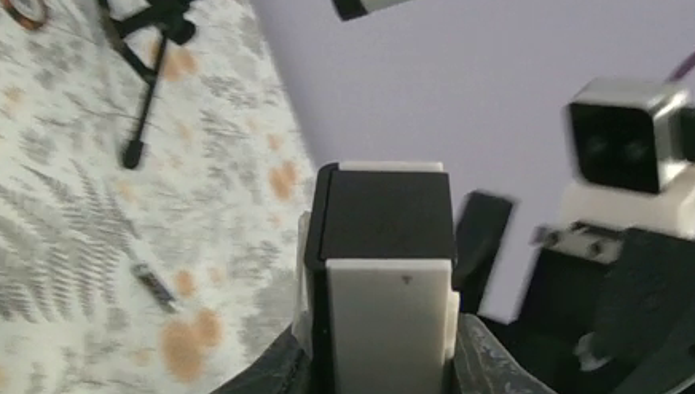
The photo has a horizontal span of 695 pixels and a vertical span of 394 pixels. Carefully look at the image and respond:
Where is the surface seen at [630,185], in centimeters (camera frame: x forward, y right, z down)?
(27.3, 11.6, -0.5)

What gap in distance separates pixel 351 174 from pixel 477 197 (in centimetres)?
18.8

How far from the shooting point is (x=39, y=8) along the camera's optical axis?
495mm

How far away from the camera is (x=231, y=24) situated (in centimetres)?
78.5

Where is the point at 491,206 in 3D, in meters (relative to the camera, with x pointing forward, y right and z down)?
(0.289, 0.062, 0.004)

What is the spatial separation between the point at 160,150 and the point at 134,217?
0.269ft

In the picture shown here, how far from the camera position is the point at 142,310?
47.5cm

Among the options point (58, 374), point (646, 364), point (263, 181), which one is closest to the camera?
point (646, 364)

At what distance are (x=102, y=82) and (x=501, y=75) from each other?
44.8cm

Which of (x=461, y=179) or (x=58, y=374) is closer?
(x=58, y=374)

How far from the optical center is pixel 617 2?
74.3 cm

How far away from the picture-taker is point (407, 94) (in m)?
0.83

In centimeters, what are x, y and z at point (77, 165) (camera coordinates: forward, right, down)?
(47.3, -17.9, -2.0)

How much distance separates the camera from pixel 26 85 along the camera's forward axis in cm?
45.8

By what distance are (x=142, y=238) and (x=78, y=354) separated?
11.5 cm

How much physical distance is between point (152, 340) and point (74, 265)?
76mm

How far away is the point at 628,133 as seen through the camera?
26.0cm

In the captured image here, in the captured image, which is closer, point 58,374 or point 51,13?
point 58,374

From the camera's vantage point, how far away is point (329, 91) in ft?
2.84

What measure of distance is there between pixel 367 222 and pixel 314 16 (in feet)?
2.60

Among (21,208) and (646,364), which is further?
(21,208)

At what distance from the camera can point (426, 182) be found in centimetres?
11.4

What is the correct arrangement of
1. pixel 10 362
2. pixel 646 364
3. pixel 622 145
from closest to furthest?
pixel 646 364
pixel 622 145
pixel 10 362
